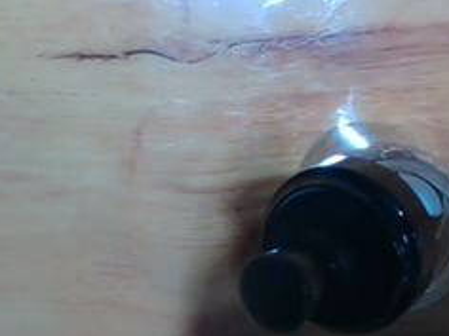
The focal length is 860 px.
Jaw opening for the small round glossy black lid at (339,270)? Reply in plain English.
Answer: Around 0.062 m across.
